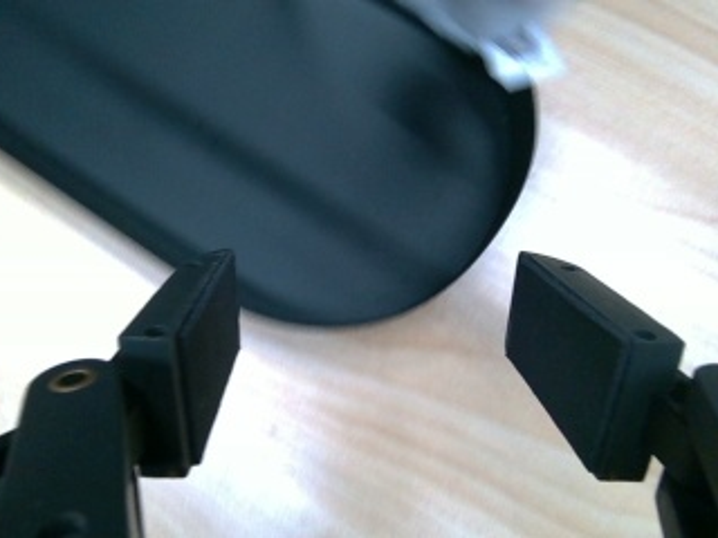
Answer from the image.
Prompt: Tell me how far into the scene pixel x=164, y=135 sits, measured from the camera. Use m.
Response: 0.208m

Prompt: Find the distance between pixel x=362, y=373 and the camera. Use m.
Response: 0.195m

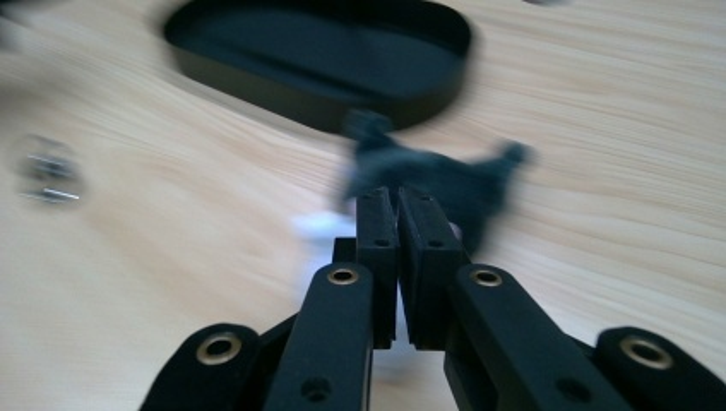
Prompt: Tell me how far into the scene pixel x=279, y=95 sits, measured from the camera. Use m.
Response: 0.253m

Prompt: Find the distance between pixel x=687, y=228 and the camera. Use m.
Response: 0.185m

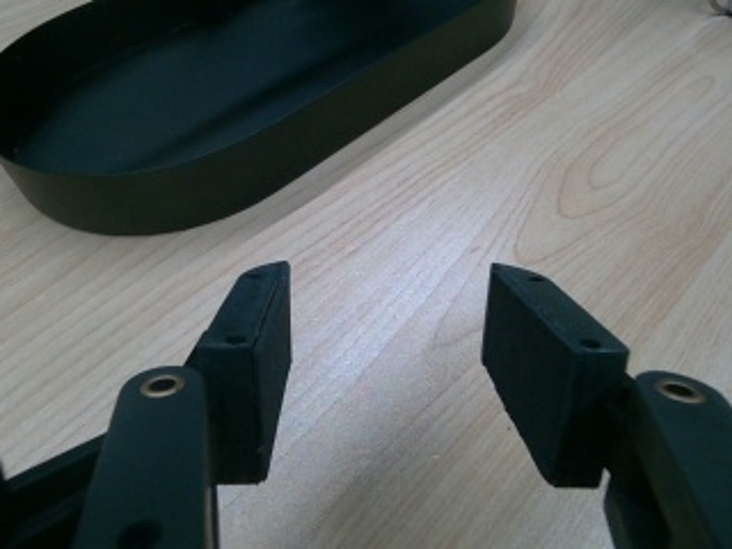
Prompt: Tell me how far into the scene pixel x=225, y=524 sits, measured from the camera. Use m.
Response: 0.127m

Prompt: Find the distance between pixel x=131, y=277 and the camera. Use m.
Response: 0.176m

